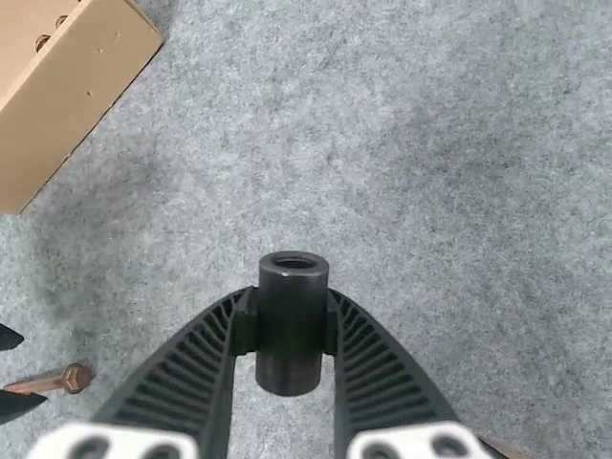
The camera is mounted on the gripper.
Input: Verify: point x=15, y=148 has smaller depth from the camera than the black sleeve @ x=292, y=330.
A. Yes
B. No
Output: B. No
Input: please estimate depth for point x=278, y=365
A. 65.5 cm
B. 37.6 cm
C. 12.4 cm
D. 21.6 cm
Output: C. 12.4 cm
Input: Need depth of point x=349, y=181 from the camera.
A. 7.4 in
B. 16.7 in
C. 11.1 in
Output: C. 11.1 in
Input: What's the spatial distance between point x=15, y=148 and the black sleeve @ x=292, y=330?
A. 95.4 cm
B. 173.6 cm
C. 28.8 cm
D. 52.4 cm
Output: C. 28.8 cm
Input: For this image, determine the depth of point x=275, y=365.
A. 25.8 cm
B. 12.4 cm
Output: B. 12.4 cm
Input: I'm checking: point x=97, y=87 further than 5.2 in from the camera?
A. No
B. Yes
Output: B. Yes
